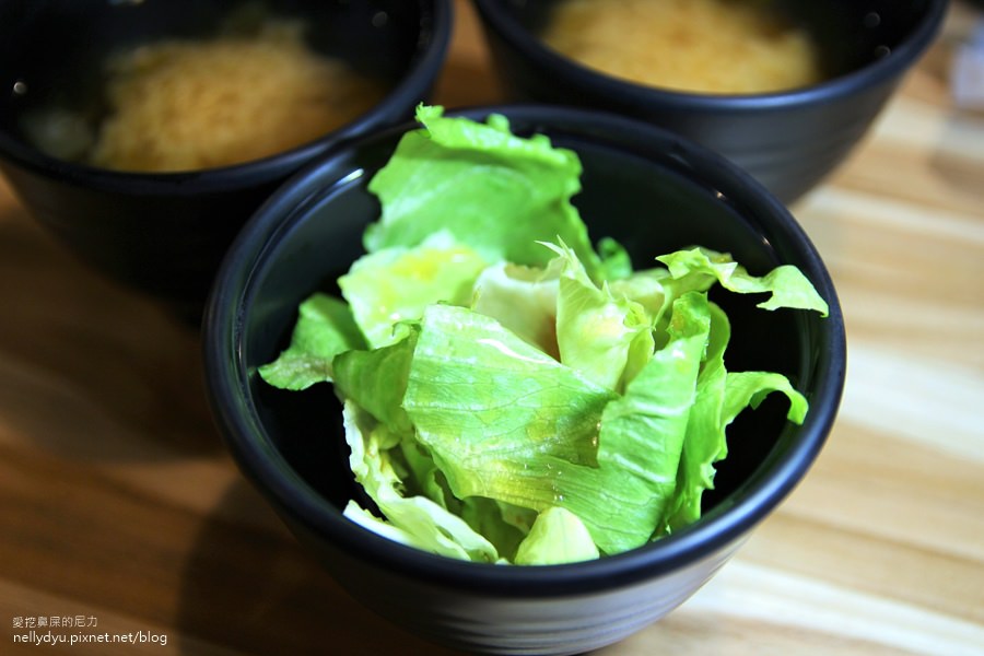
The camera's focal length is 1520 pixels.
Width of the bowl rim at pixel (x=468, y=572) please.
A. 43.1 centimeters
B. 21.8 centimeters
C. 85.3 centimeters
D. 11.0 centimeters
D.
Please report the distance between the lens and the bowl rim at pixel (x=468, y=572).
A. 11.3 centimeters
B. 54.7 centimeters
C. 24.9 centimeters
C.
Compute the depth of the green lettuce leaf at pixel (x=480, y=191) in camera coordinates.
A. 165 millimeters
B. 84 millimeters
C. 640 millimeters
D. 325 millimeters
D.
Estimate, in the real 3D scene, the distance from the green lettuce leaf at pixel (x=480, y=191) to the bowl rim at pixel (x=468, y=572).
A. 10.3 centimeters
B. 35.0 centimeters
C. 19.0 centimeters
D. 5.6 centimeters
A.
